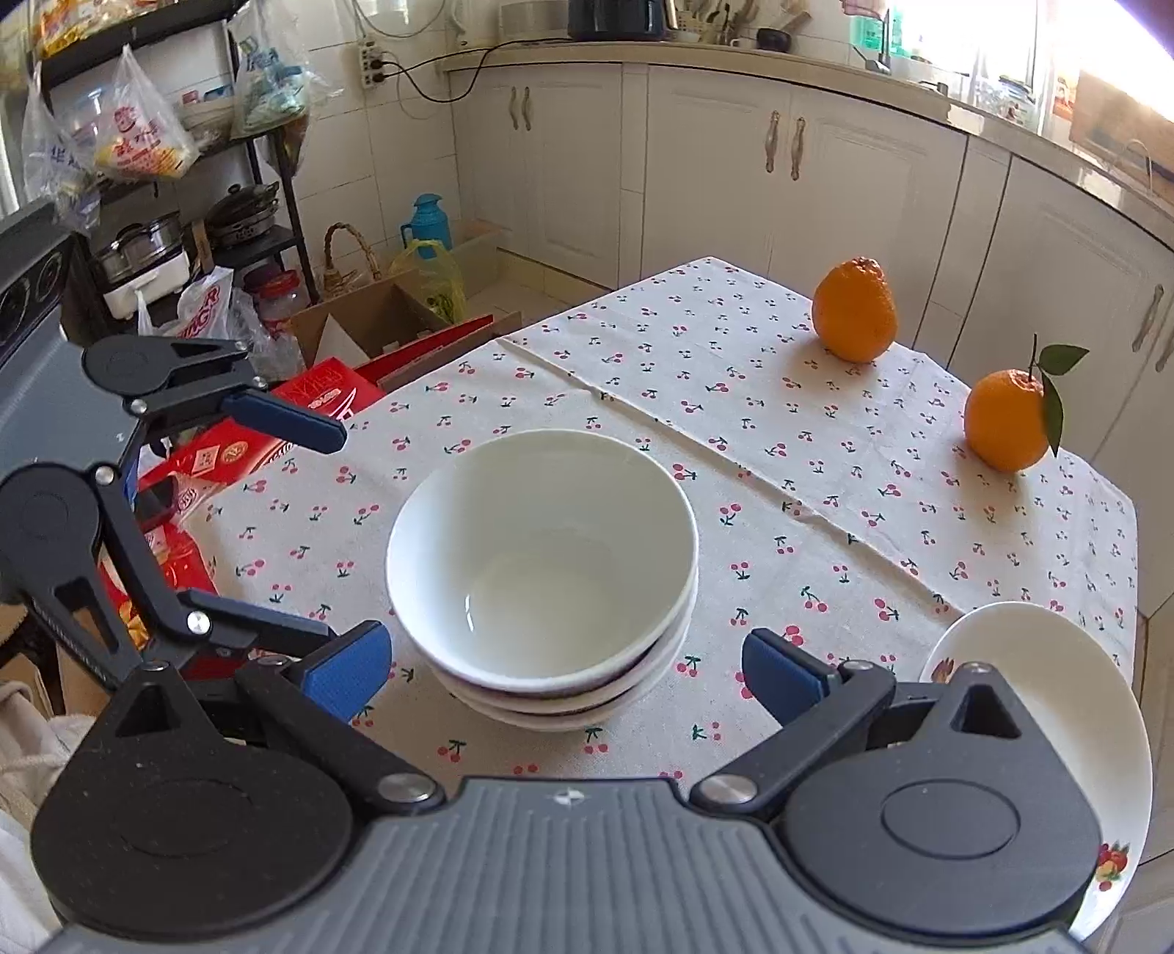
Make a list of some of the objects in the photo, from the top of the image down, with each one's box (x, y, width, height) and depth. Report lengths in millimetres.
- white cabinet: [454, 64, 167, 223]; 1380 mm
- white cabinet: [641, 68, 151, 208]; 1039 mm
- white cabinet: [768, 88, 198, 257]; 797 mm
- metal cooking pot: [205, 183, 74, 50]; 1110 mm
- blue thermos jug: [401, 193, 51, 65]; 1535 mm
- black metal shelf: [213, 225, 85, 46]; 1188 mm
- plastic bag: [389, 240, 78, 84]; 1324 mm
- orange fruit: [812, 258, 85, 105]; 402 mm
- orange fruit: [964, 370, 85, 103]; 315 mm
- white bowl: [386, 430, 312, 265]; 234 mm
- white bowl: [433, 577, 264, 139]; 173 mm
- white plate: [446, 614, 245, 118]; 181 mm

